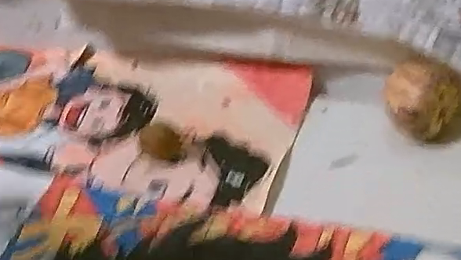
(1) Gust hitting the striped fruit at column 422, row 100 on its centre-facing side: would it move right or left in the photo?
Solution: right
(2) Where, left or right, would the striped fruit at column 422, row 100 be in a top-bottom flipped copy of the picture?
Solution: right
